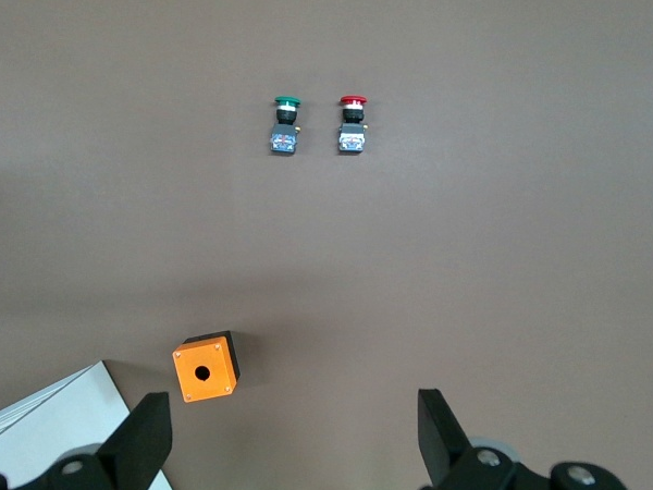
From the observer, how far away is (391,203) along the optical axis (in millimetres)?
646

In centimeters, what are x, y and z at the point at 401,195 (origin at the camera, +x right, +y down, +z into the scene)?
(11.3, -7.6, 64.5)

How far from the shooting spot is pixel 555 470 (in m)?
0.098

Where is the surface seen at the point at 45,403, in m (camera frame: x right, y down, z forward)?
(-0.349, 0.196, 0.513)

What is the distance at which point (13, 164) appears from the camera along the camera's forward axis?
2.078 ft

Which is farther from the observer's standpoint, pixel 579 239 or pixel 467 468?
pixel 579 239

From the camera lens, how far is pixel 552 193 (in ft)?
2.117

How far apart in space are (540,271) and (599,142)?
21.4 cm

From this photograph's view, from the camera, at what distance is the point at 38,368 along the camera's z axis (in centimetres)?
66.6

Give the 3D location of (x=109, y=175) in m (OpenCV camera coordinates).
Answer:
(-0.332, -0.106, 0.637)

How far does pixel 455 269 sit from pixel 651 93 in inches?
15.40

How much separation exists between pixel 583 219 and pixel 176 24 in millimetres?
683

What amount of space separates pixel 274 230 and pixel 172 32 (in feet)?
1.082

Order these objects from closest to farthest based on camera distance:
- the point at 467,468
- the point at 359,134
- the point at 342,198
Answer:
the point at 467,468 < the point at 359,134 < the point at 342,198

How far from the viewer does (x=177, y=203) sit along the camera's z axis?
2.109 ft

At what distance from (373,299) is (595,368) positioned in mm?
377

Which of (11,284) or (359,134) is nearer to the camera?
(359,134)

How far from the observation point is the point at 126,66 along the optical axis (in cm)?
62.1

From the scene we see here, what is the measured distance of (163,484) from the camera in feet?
2.225

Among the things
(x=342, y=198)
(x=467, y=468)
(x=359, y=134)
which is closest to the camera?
(x=467, y=468)

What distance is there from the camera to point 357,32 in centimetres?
61.9

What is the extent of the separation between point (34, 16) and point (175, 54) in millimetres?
214

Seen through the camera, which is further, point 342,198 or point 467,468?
point 342,198
